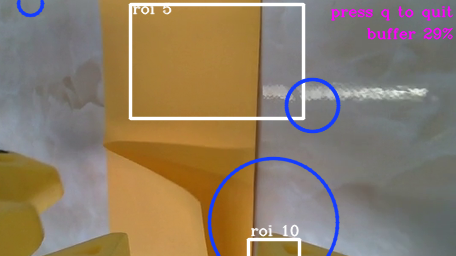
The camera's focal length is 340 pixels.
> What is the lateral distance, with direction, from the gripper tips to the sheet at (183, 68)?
Left by 0.4 centimeters
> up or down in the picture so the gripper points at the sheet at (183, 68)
Up
